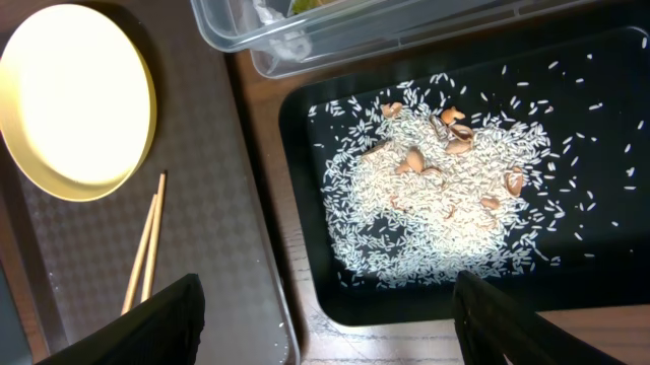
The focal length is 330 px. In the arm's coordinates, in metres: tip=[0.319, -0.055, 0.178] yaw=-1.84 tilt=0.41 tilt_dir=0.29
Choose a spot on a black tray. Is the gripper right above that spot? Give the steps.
Black tray: at (601, 280)
Where the gripper would land: (372, 204)
Gap right in the image ≈ 0.165 m
Gap up in the image ≈ -0.047 m
Image right, in the arm's axes = (cos(yaw), sin(yaw)) = (cos(-1.84), sin(-1.84)) = (-0.266, -0.964)
Image up, in the arm's axes = (-sin(yaw), cos(yaw)) = (0.964, -0.266)
Move = gap right × image right + gap up × image up = 0.165 × (-0.266, -0.964) + (-0.047) × (0.964, -0.266) = (-0.089, -0.147) m
New position = tip + move = (0.319, -0.055) + (-0.089, -0.147) = (0.230, -0.202) m
Length of the move = √((-0.089)² + (-0.147)²) = 0.172 m
Lined up (within 0.02 m)? 0.172 ≥ 0.02, so no
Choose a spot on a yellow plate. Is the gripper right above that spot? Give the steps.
Yellow plate: at (77, 95)
Where the gripper would land: (372, 204)
Gap right in the image ≈ -0.298 m
Gap up in the image ≈ 0.098 m
Image right, in the arm's axes = (cos(yaw), sin(yaw)) = (cos(-1.84), sin(-1.84)) = (-0.266, -0.964)
Image up, in the arm's axes = (-sin(yaw), cos(yaw)) = (0.964, -0.266)
Move = gap right × image right + gap up × image up = -0.298 × (-0.266, -0.964) + 0.098 × (0.964, -0.266) = (0.174, 0.261) m
New position = tip + move = (0.319, -0.055) + (0.174, 0.261) = (0.493, 0.206) m
Length of the move = √(0.174² + 0.261²) = 0.314 m
Lined up (within 0.02 m)? 0.314 ≥ 0.02, so no
